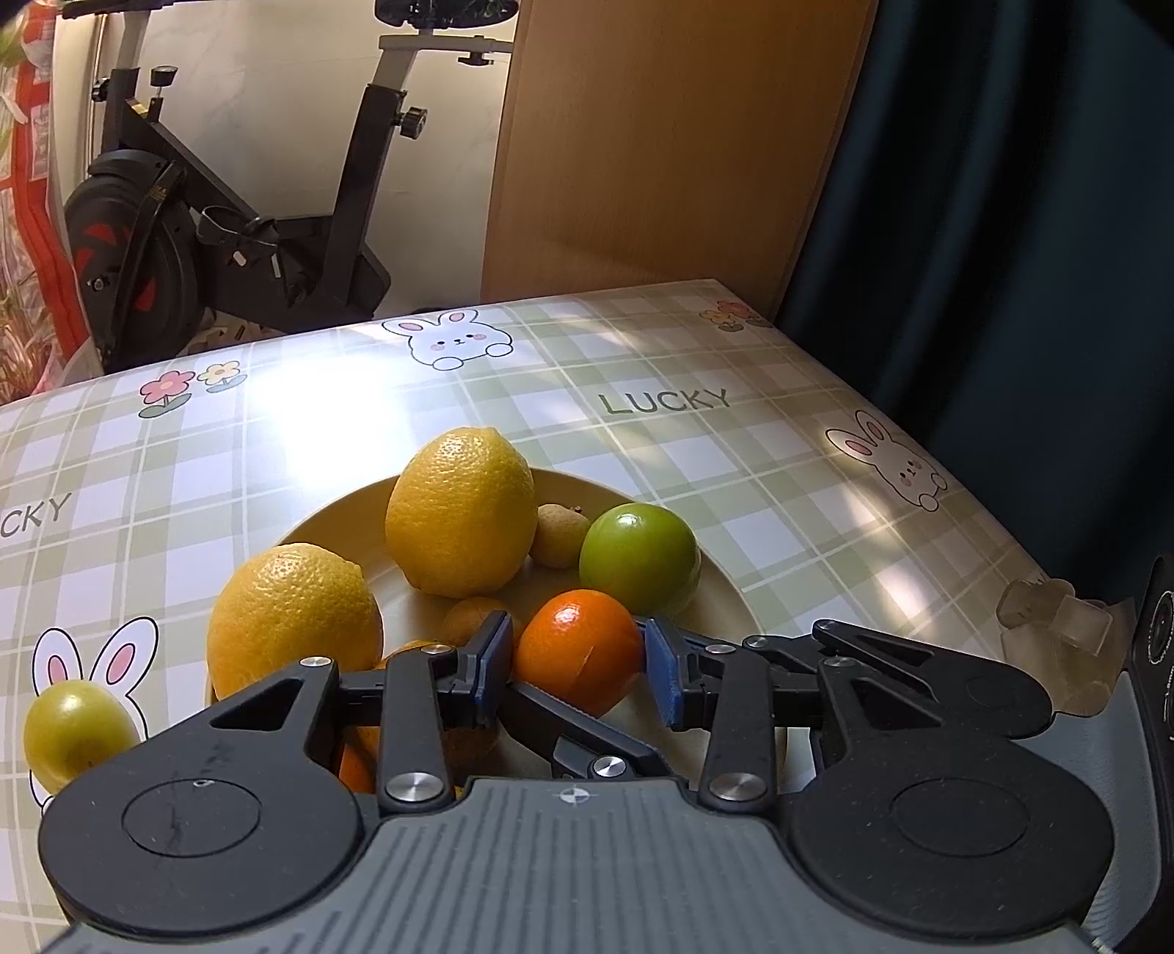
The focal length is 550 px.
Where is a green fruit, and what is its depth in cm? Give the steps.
Location: (636, 559)
Opposite edges: (589, 529), (696, 587)
Span in the image = sqrt((696 - 589)^2 + (587 - 529)^2) = 122 px
Actual span: about 4.3 cm
Distance from the camera = focal length * actual span / span in the image = 550 * 4.3 / 122 = 19.4 cm
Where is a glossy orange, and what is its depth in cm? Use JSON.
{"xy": [579, 649], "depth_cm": 13.6}
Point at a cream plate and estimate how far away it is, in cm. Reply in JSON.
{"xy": [723, 587], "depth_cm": 20.3}
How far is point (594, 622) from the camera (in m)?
0.14
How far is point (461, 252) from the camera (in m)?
1.17
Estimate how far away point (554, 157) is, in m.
0.43
